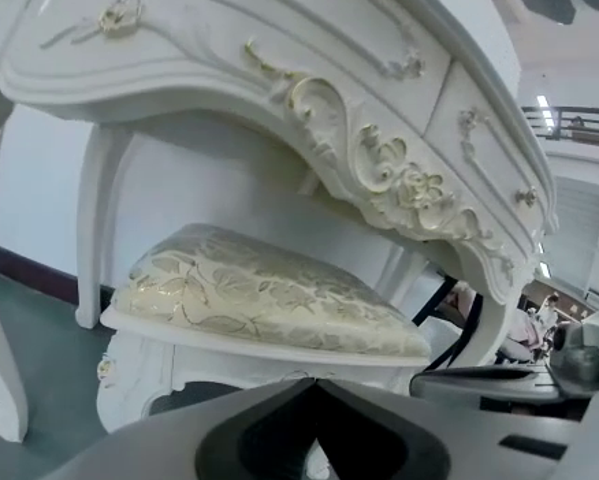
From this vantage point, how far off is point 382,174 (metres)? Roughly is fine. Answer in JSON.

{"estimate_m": 0.16}

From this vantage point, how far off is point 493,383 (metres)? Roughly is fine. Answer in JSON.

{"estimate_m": 0.07}

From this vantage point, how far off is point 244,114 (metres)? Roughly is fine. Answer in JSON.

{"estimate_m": 0.14}

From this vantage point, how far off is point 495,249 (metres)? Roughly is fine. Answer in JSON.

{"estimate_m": 0.22}

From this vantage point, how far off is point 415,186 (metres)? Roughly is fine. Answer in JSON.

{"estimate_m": 0.17}

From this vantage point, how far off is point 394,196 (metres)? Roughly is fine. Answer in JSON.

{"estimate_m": 0.17}

